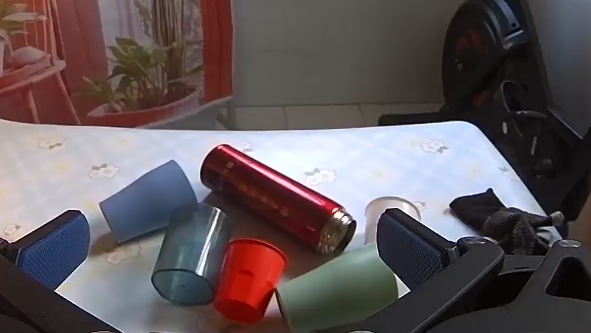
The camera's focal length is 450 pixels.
Between the red cup located at (252,271) and the black cloth, the lens is nearest to the red cup.
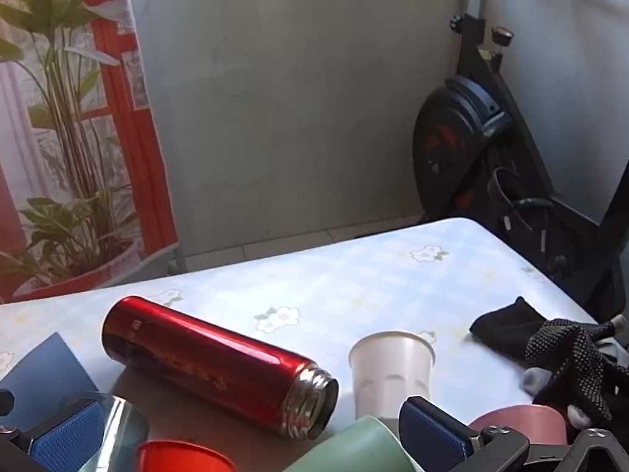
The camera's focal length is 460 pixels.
Between the exercise bike and the red metal flask, the lens is nearest to the red metal flask.
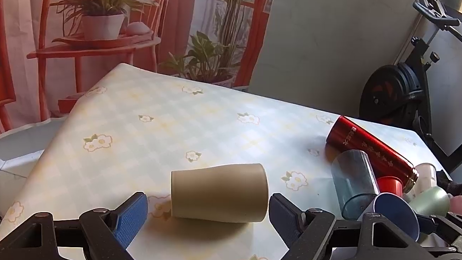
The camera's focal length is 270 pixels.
Between the beige cup located at (232,193) and the exercise bike, the lens is nearest to the beige cup.
